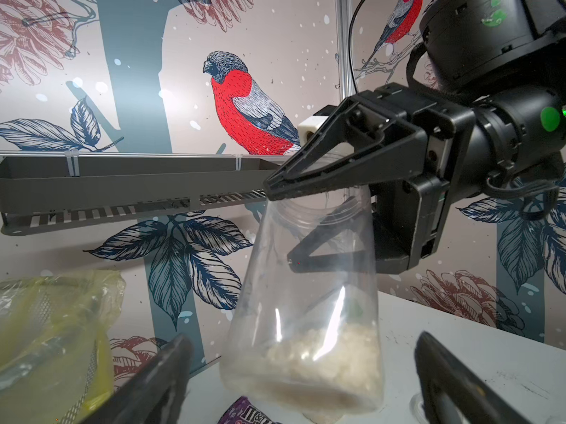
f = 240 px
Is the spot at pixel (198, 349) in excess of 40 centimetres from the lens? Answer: Yes.
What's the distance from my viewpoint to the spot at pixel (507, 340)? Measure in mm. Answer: Around 493 millimetres.
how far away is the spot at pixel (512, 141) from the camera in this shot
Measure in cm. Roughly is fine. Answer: Around 13 centimetres.
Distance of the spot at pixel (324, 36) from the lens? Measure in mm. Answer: Around 778 millimetres.
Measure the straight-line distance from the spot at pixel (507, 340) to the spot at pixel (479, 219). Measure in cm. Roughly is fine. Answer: Around 26 centimetres.
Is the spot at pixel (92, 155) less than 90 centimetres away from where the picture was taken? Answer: Yes.
